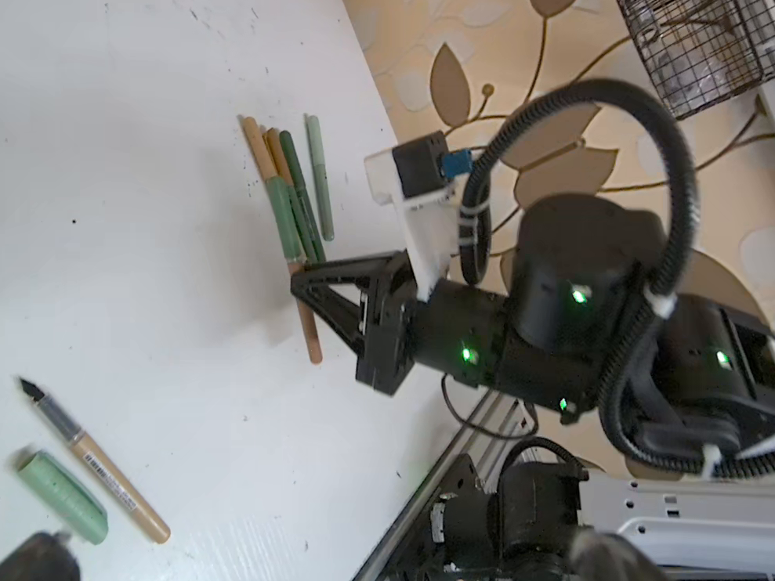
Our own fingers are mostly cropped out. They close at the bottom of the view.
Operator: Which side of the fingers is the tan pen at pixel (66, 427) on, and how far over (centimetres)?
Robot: To line the gripper up with the tan pen at pixel (66, 427), it needs to move 14 centimetres left.
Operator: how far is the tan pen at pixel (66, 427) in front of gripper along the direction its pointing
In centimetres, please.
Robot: Depth-wise, along the approach, the tan pen at pixel (66, 427) lies in front of the fingers by 17 centimetres.
